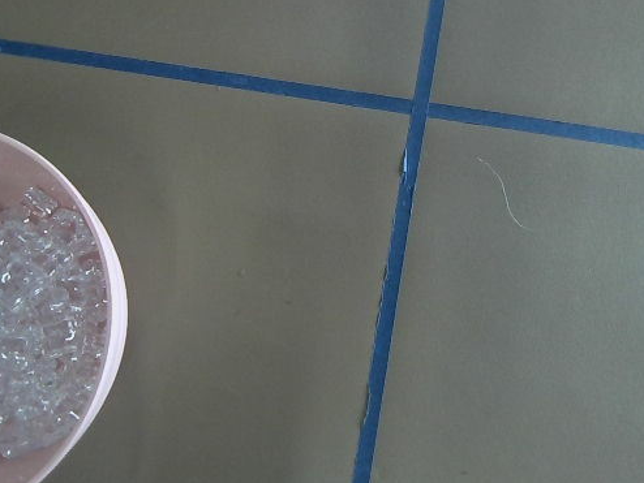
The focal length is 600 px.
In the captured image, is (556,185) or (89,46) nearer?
(556,185)

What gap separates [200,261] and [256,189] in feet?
0.192

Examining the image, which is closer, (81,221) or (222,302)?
(81,221)

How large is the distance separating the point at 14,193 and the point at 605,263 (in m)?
0.362

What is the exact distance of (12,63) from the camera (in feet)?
1.346

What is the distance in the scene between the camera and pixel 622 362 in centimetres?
37.0

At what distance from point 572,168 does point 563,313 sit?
0.093 metres

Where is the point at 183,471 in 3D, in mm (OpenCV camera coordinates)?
(-85, 141, 373)

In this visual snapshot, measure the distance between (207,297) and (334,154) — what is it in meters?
0.123

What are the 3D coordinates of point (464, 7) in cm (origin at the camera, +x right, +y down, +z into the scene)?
(9.6, -15.8, 40.0)

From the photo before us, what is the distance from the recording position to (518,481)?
0.364 meters

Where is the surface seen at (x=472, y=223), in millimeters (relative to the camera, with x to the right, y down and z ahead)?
(96, -12, 384)

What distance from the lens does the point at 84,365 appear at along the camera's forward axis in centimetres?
34.5

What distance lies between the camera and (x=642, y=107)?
38.8cm

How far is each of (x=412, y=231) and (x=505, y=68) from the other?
0.125m

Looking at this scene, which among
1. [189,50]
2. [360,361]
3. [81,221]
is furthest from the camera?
[189,50]

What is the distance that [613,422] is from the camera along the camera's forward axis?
1.200 ft

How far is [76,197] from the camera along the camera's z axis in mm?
300

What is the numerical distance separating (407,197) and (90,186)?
20.8 centimetres

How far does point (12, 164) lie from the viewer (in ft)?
1.082

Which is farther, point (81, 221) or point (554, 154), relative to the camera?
point (554, 154)

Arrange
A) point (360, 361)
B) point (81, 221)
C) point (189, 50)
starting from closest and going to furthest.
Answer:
point (81, 221) → point (360, 361) → point (189, 50)

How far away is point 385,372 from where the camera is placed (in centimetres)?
37.5
